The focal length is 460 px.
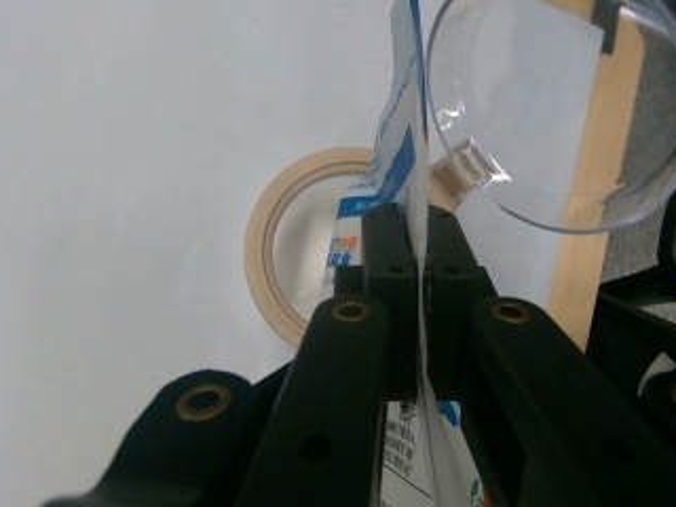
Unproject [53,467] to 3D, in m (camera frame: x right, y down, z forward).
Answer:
(-0.136, 0.103, 0.229)

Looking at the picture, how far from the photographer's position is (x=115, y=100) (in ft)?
0.84

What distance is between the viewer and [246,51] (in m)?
0.27

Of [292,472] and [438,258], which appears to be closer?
[292,472]

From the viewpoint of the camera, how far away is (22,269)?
0.24m

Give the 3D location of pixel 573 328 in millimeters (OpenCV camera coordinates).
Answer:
(149, 47, 278)

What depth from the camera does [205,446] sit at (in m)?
0.06

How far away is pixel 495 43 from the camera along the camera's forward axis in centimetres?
29.1

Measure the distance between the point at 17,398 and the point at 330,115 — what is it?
0.708 feet

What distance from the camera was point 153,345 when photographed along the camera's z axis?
24.2 centimetres

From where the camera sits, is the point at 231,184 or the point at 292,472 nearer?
the point at 292,472

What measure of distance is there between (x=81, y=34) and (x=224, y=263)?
0.15 m

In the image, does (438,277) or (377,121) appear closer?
(438,277)

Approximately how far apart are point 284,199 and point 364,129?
0.12 meters

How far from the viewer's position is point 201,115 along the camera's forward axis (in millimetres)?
261

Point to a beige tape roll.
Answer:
[275, 254]

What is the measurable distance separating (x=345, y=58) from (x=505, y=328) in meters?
0.24

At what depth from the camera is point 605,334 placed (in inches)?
12.96
